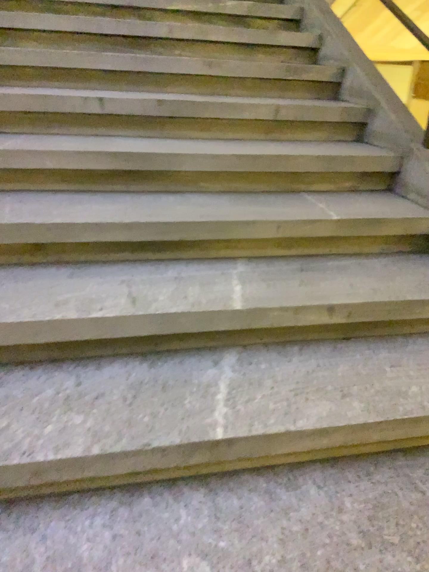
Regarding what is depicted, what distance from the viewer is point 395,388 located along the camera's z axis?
1.27 meters

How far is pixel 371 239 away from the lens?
1732mm

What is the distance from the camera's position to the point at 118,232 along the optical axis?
150 centimetres

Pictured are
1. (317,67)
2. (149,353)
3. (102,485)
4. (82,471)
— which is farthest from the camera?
(317,67)

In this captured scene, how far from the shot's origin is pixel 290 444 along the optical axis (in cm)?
115

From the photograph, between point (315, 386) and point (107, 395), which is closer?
point (107, 395)

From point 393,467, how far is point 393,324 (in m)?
0.46

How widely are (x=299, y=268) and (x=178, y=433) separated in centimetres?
74

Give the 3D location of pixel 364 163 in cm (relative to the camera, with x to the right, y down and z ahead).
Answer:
(61, -47, 194)

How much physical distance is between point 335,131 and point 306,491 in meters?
1.64

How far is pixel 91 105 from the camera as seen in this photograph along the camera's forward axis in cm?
193

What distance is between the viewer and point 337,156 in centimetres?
194

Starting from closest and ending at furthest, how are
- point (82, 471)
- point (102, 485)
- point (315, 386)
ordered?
point (82, 471)
point (102, 485)
point (315, 386)

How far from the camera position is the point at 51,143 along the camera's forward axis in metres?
1.71

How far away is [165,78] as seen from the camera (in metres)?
2.34

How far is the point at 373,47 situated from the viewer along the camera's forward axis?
3.44 m

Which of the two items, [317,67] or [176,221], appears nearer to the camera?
[176,221]

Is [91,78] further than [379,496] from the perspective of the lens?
Yes

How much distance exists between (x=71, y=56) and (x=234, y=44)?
0.87 m

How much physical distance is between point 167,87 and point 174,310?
1.33 meters

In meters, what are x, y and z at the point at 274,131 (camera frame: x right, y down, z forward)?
(0.28, -0.67, 2.16)

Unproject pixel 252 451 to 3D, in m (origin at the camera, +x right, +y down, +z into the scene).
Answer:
(0.09, 0.41, 1.14)

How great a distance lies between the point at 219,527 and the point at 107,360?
0.52 m
